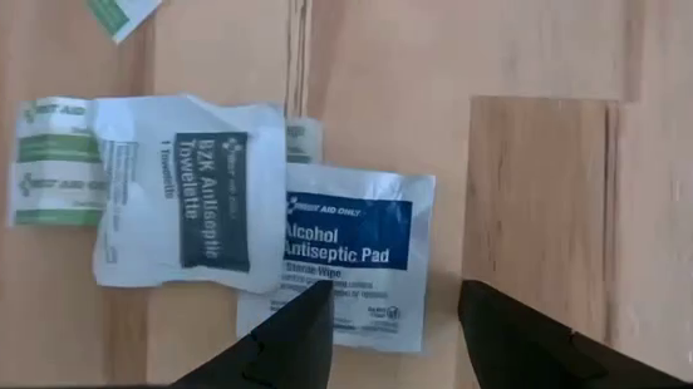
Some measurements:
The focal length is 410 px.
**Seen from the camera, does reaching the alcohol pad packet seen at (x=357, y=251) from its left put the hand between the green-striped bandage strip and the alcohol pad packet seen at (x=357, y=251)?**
yes

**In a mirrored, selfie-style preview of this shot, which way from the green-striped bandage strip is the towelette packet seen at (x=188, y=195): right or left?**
left

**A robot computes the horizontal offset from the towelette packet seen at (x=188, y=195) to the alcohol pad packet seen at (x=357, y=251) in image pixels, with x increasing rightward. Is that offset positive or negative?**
positive

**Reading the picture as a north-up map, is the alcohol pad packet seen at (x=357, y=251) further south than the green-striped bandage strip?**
yes

